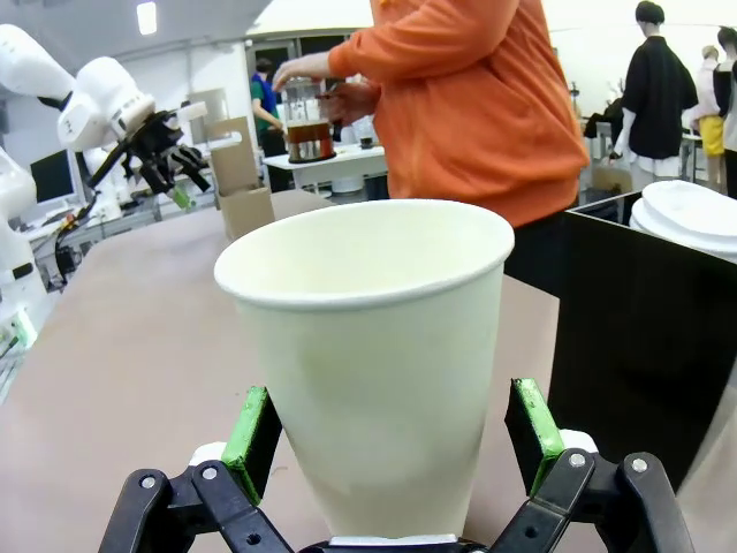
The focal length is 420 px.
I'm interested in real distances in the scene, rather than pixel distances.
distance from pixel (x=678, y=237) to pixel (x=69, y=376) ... 21.1 inches.
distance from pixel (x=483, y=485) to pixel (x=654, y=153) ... 97.1 inches.
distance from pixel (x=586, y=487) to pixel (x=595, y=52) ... 256.2 inches.
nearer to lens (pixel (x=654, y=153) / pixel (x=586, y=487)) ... Pixel (x=586, y=487).
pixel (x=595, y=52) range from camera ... 183.7 inches.
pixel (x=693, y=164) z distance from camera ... 165.2 inches.
